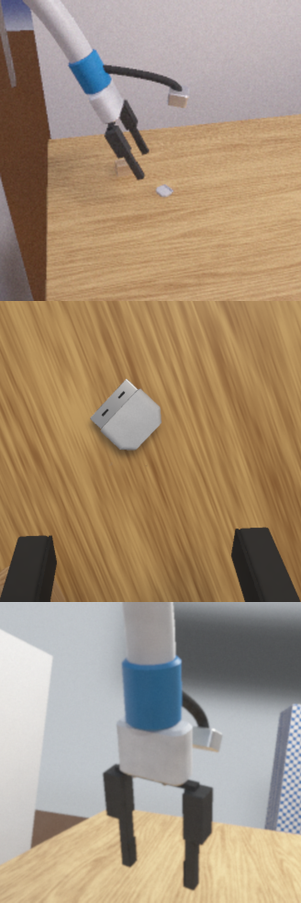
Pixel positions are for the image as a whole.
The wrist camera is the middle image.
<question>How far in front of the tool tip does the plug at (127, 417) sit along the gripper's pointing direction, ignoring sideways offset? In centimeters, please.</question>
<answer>7.8</answer>
